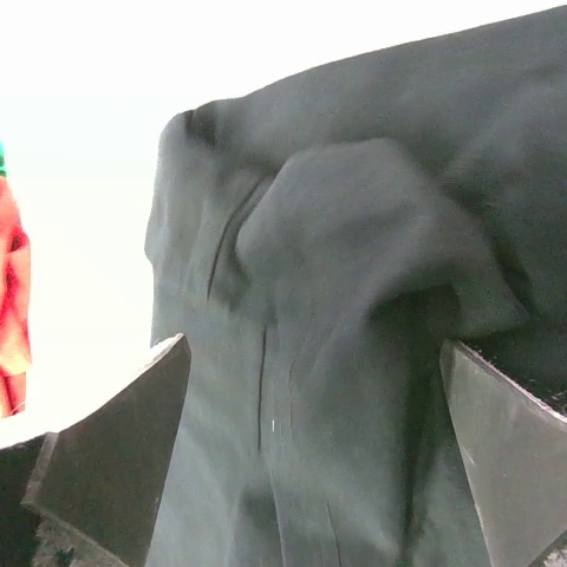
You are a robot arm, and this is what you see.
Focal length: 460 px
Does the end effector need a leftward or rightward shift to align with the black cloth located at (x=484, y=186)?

right

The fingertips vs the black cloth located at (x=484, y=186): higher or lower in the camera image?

lower

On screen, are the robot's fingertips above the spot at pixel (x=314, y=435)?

yes

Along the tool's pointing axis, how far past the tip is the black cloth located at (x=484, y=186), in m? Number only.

0.020

